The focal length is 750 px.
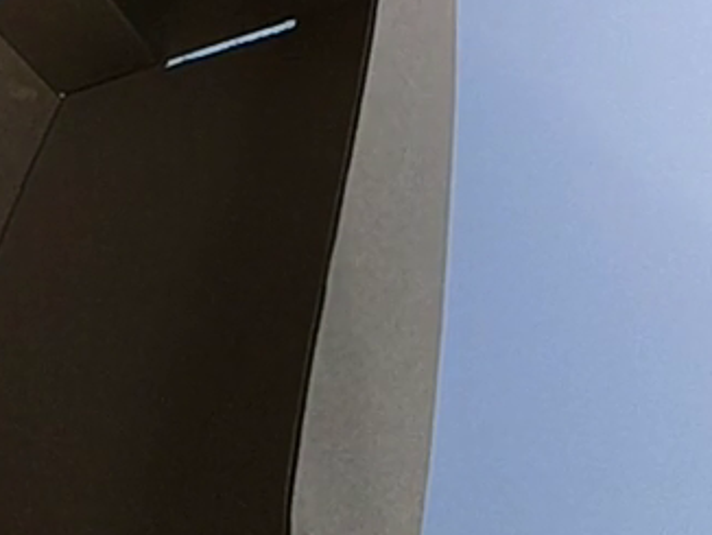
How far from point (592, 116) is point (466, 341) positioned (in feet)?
0.778

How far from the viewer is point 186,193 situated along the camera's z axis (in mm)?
218

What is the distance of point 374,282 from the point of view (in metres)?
0.128

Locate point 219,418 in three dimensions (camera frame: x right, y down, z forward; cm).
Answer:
(-3.2, 3.7, 17.6)

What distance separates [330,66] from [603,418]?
0.565 metres

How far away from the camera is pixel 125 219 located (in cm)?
22.4

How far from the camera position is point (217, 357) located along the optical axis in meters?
0.185

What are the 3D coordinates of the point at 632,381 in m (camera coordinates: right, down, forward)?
(0.260, 0.109, 0.666)

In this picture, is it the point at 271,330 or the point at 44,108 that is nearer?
the point at 271,330

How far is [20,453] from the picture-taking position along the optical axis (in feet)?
0.646

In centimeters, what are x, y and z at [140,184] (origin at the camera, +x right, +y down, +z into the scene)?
(-6.8, -2.6, 22.8)

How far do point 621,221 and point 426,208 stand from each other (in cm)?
52.6

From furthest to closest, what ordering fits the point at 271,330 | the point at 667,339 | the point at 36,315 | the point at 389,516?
the point at 667,339
the point at 36,315
the point at 271,330
the point at 389,516

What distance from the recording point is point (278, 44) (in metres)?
0.230

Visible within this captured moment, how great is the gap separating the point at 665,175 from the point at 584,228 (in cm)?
8.7

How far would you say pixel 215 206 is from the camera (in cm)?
21.0

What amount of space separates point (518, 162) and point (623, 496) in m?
0.349

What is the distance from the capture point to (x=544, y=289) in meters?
0.668

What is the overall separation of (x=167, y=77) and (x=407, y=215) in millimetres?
140

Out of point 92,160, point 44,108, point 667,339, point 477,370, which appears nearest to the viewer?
point 92,160

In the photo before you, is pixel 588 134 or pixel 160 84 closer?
pixel 160 84

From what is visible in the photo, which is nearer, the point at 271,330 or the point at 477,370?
the point at 271,330

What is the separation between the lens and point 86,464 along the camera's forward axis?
0.186 metres
